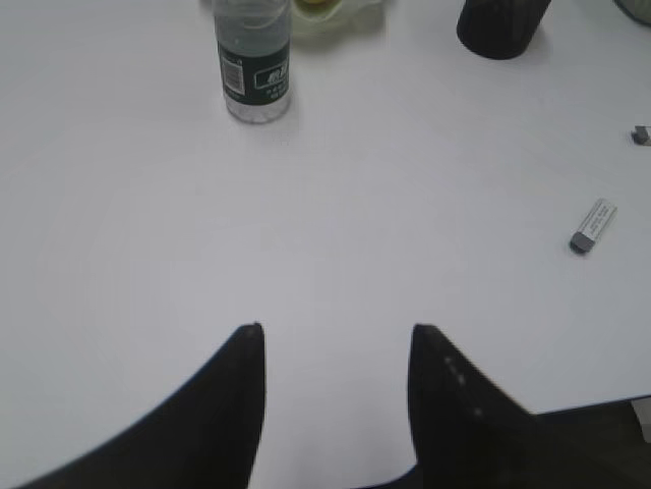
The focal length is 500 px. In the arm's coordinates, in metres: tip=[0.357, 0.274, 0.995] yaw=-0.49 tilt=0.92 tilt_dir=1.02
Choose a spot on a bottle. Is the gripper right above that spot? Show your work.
Bottle: at (251, 28)
Going straight down, the gripper lands at: (298, 467)
Gap right in the picture ≈ -0.049 m
Gap up in the picture ≈ 0.275 m
Picture right, in the arm's axes = (cos(yaw), sin(yaw)) = (cos(-0.49), sin(-0.49)) = (0.882, -0.471)
Picture up, in the arm's axes = (-sin(yaw), cos(yaw)) = (0.471, 0.882)
Move = gap right × picture right + gap up × picture up = -0.049 × (0.882, -0.471) + 0.275 × (0.471, 0.882) = (0.086, 0.266) m
New position = tip + move = (0.357, 0.274) + (0.086, 0.266) = (0.443, 0.540) m
Distance to move = √(0.086² + 0.266²) = 0.280 m
Lined up (within 0.02 m)? 0.280 ≥ 0.02, so no
